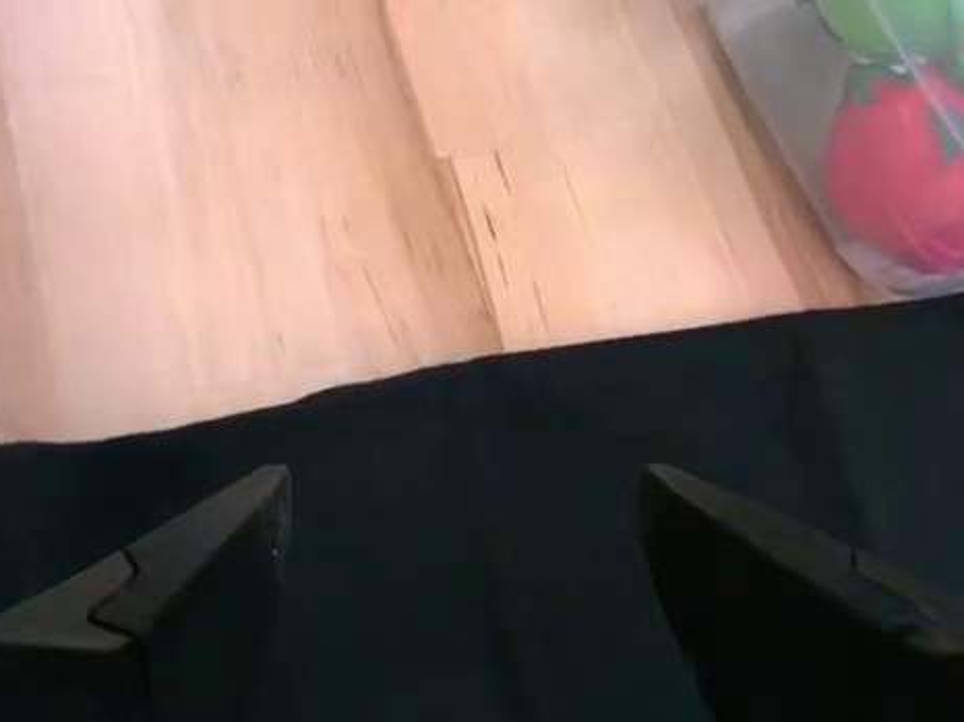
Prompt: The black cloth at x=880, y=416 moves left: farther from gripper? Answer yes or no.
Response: no

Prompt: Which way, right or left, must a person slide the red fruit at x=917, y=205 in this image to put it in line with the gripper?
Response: left

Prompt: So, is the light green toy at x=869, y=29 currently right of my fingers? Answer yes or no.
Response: yes

